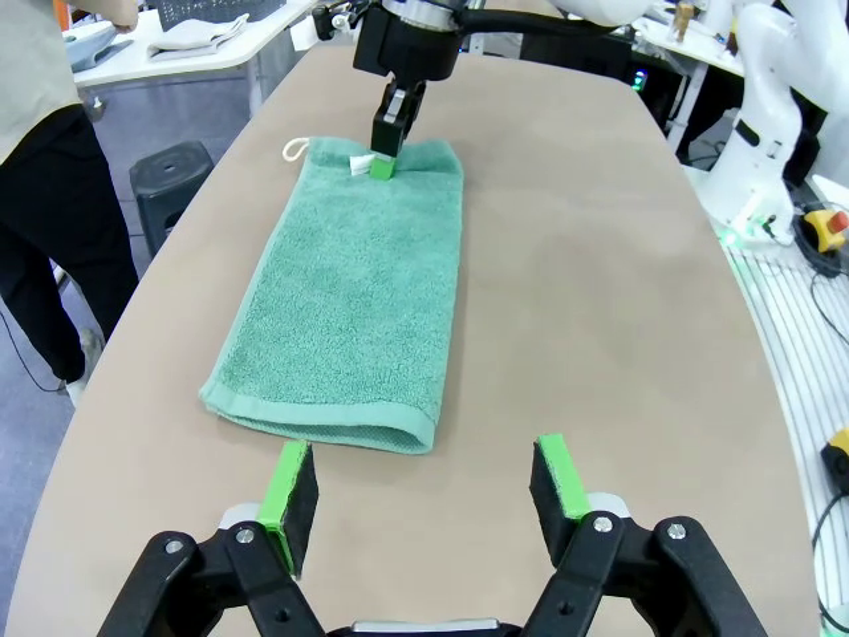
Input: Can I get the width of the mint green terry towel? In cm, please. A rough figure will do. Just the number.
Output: 17
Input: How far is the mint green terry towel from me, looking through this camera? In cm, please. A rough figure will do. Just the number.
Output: 36
